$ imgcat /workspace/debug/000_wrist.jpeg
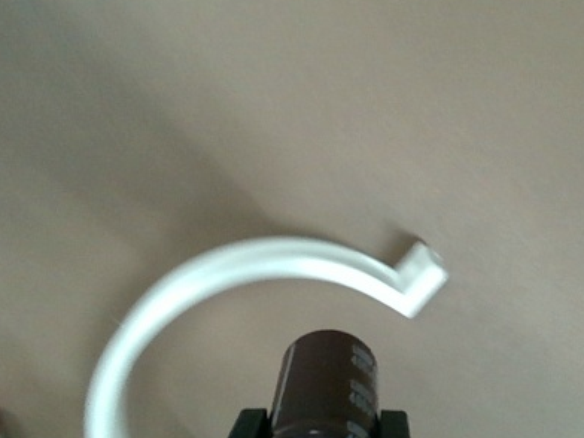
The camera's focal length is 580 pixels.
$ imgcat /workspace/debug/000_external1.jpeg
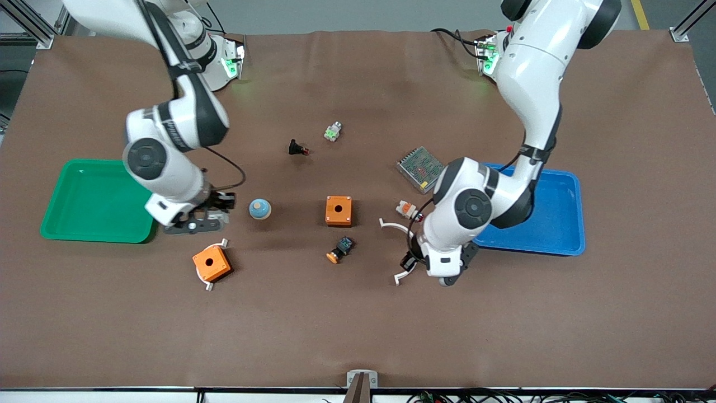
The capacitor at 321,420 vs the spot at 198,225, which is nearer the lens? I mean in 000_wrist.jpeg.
The capacitor at 321,420.
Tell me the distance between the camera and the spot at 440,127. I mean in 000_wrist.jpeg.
Approximately 23.9 centimetres.
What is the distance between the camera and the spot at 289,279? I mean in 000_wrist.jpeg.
Approximately 25.1 centimetres.
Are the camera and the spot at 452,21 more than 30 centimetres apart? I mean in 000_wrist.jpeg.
No.
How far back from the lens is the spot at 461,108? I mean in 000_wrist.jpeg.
Approximately 23.8 centimetres.
